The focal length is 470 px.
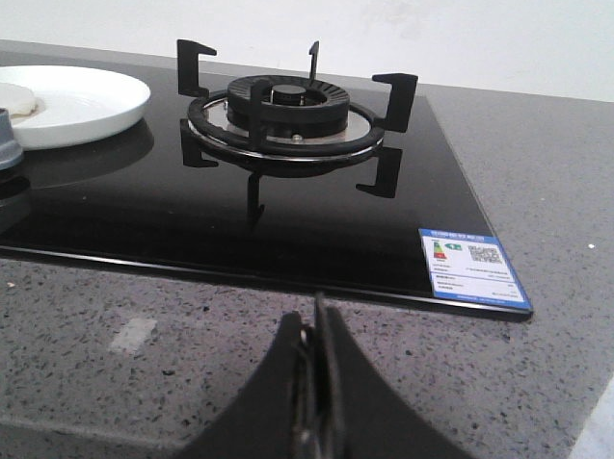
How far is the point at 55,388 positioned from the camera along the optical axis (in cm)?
17.5

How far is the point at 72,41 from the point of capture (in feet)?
2.259

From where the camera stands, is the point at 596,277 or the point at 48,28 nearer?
the point at 596,277

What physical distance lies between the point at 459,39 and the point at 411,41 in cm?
6.4

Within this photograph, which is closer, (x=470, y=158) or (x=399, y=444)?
(x=399, y=444)

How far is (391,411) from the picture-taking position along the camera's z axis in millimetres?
69

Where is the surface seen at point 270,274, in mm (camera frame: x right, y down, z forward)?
(-18, 23, 239)

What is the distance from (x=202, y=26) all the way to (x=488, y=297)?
583 mm

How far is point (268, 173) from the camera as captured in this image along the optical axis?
34.4cm

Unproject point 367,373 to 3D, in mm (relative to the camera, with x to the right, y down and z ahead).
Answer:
(10, 24, 79)

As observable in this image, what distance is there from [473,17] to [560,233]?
0.426m

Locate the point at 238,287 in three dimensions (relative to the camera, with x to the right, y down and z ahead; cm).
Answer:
(-3.4, 2.8, 23.5)

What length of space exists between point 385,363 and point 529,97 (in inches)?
22.93

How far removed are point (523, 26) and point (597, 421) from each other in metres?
0.591

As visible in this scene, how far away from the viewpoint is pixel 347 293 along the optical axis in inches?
9.17

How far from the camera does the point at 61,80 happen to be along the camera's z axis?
1.503ft

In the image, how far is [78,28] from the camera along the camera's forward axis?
0.678 m

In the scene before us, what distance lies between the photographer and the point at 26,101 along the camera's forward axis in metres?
0.382

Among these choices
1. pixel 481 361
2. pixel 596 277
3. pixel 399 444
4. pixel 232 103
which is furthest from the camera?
pixel 232 103

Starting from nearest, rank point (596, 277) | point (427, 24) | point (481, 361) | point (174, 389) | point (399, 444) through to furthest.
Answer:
point (399, 444) → point (174, 389) → point (481, 361) → point (596, 277) → point (427, 24)

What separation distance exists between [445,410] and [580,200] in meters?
0.258

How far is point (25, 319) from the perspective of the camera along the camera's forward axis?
0.203 m
